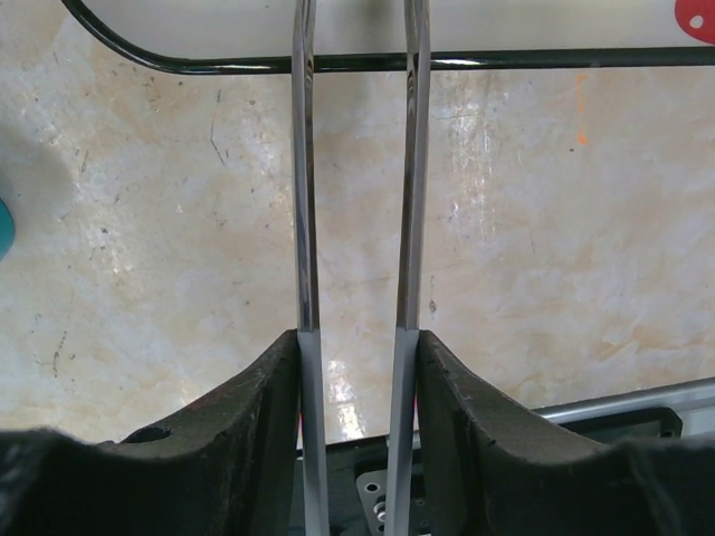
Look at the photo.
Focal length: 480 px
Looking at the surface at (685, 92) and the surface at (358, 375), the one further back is the surface at (358, 375).
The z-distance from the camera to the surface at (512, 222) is twenty-three centimetres.
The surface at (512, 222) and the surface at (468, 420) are seventeen centimetres apart.
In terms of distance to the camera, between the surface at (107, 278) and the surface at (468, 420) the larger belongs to the surface at (107, 278).
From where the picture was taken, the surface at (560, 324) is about twenty-six centimetres away.
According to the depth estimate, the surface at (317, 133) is twenty centimetres from the camera.
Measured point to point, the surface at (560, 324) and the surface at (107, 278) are twenty-three centimetres apart.
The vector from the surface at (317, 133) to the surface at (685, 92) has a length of sixteen centimetres.
